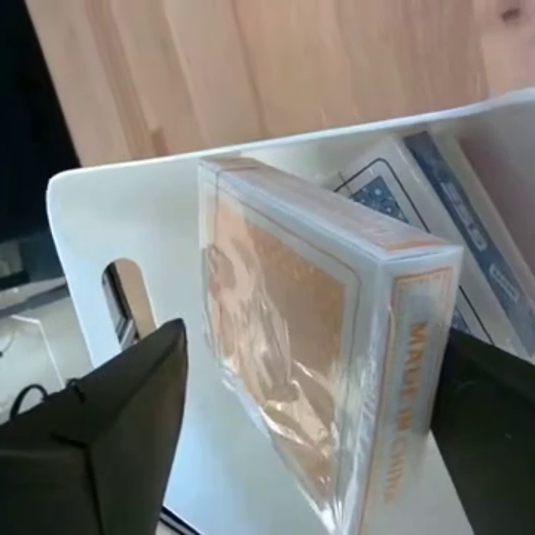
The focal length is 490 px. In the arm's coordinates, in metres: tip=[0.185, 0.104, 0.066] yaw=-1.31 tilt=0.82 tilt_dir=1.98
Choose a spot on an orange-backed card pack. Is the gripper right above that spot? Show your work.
Orange-backed card pack: at (332, 281)
Going straight down, the gripper lands at: (312, 345)
Offset right in the picture ≈ 0.009 m
Offset up in the picture ≈ 0.022 m
Picture right, in the arm's axes = (cos(yaw), sin(yaw)) = (cos(-1.31), sin(-1.31)) = (0.258, -0.966)
Picture up, in the arm's axes = (-sin(yaw), cos(yaw)) = (0.966, 0.258)
Move = offset right * picture right + offset up * picture up = 0.009 * (0.258, -0.966) + 0.022 * (0.966, 0.258) = (0.024, -0.003) m
New position = tip + move = (0.185, 0.104) + (0.024, -0.003) = (0.209, 0.101) m
Distance to move = sqrt(0.024^2 + (-0.003)^2) = 0.024 m
Lined up (within 0.02 m)? 0.024 >= 0.02, so no
